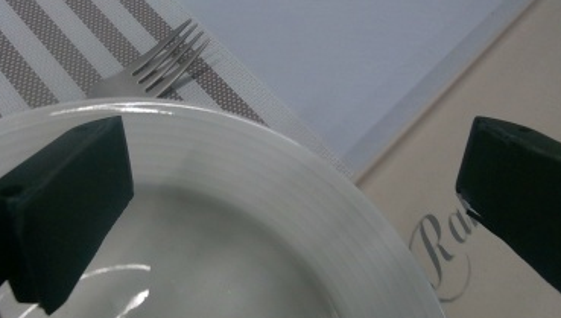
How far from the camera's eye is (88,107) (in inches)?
4.65

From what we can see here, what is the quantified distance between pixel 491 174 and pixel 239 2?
16.6cm

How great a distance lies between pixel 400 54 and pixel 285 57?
0.068m

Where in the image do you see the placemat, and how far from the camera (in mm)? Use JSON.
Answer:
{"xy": [19, 60], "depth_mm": 163}

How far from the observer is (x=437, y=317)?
0.108 m

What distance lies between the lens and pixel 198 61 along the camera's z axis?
6.86 inches

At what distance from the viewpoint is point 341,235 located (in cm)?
11.6

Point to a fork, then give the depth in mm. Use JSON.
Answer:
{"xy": [157, 67], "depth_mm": 171}

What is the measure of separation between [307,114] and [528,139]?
0.346 ft

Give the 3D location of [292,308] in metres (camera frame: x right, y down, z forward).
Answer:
(0.004, 0.054, 0.120)

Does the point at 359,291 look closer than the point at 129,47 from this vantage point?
Yes

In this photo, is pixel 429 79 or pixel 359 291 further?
pixel 429 79

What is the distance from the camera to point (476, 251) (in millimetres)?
152

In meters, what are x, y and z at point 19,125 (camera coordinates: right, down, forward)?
(-0.090, -0.011, 0.110)

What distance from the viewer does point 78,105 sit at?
117mm

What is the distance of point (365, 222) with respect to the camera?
117 mm

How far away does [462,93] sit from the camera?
0.183m

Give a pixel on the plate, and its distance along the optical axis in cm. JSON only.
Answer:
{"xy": [256, 235], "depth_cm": 12.1}

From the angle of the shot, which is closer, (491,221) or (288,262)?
(491,221)

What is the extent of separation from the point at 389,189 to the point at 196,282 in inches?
3.76

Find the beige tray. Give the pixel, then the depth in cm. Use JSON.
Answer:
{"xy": [529, 90], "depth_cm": 18.9}
